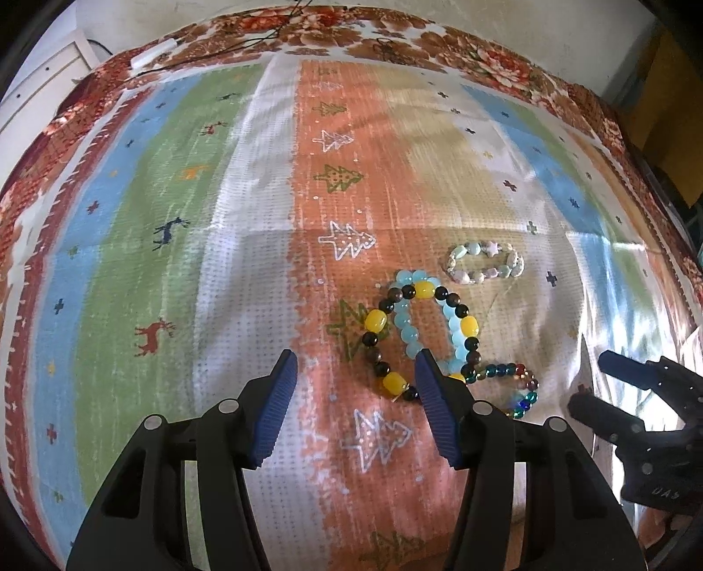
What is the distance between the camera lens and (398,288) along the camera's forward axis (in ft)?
0.577

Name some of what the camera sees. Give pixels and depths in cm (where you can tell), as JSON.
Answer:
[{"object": "striped cloth", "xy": [246, 281], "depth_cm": 16.9}, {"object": "black-and-yellow bracelet", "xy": [378, 320]}, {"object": "multicoloured glass-bead bracelet", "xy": [524, 384]}, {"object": "pale stone-and-star bracelet", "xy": [485, 263]}]

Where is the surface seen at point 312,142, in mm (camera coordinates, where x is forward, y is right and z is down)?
(244, -45, -150)

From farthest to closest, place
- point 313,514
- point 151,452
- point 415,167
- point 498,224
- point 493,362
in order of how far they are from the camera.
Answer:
1. point 415,167
2. point 498,224
3. point 493,362
4. point 313,514
5. point 151,452

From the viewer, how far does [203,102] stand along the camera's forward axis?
0.879 feet

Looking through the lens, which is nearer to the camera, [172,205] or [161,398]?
[161,398]

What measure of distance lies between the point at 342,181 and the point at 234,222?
3.90 inches

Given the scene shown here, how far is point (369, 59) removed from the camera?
1.298ft

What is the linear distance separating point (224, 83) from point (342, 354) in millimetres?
440

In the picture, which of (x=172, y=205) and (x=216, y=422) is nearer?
(x=216, y=422)

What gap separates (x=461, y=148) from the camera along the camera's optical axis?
10.85 inches

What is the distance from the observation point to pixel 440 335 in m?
0.175

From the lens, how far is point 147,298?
0.493 feet

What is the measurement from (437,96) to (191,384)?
1.598 ft

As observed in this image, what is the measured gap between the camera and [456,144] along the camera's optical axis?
27.8cm

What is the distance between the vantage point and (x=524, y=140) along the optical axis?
33.6 centimetres

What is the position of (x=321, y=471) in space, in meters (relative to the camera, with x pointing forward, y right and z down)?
(0.126, -0.020, 0.102)

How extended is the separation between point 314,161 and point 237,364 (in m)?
0.189
